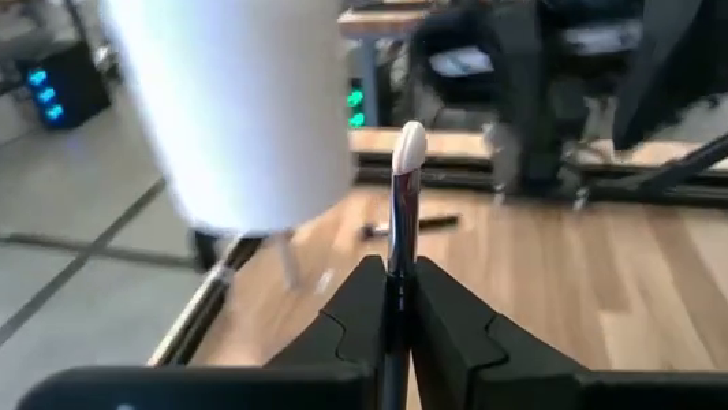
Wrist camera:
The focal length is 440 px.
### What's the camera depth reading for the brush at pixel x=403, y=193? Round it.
roughly 10 centimetres

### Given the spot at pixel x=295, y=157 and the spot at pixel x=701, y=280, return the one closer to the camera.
the spot at pixel x=295, y=157

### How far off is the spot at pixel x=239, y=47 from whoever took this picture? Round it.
roughly 26 centimetres

